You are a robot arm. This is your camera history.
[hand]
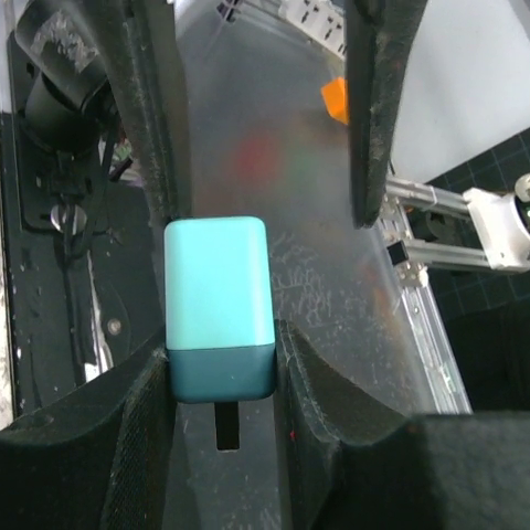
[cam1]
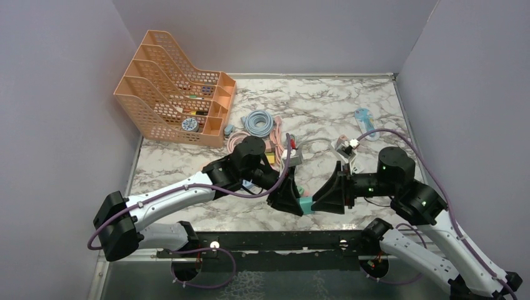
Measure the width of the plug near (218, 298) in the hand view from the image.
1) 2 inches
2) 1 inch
2) 1 inch
